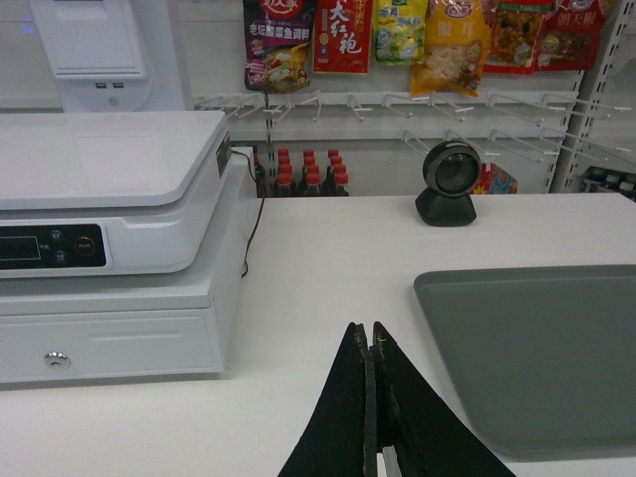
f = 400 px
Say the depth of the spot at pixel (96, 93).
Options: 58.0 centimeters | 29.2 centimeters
58.0 centimeters
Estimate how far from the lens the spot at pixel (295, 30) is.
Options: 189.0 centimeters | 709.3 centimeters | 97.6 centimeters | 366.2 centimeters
97.6 centimeters
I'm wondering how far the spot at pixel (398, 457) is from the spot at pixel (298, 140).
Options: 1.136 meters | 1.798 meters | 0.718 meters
1.136 meters
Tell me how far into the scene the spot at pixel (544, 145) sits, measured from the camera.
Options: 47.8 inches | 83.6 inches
47.8 inches
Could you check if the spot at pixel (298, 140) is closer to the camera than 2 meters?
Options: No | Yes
Yes
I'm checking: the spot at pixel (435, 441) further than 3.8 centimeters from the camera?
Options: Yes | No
Yes
